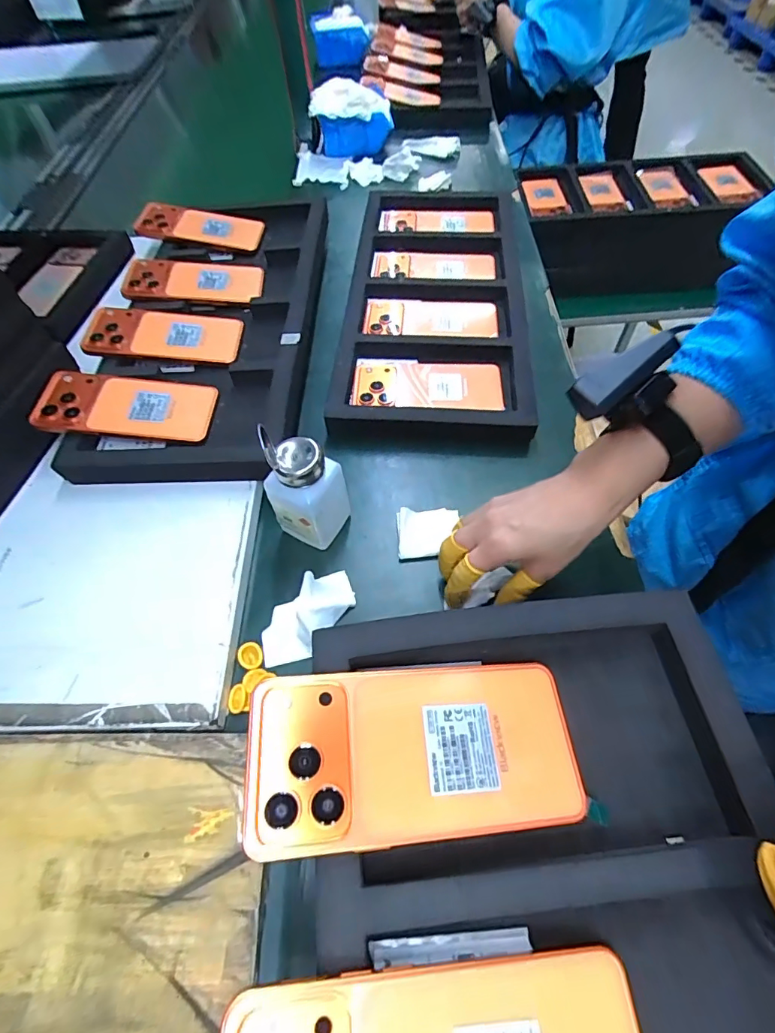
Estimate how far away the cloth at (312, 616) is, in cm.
39.2
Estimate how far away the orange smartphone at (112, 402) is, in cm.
47.5
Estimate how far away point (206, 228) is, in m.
0.643
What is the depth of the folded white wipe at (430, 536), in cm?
43.7
